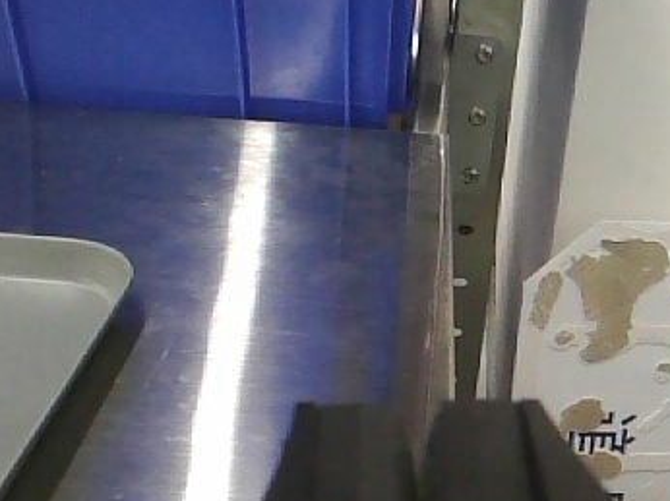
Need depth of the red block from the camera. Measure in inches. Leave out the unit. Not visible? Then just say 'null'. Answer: null
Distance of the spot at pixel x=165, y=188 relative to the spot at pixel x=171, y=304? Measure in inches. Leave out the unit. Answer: 4.4
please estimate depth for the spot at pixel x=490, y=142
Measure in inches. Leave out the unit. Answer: 26.9
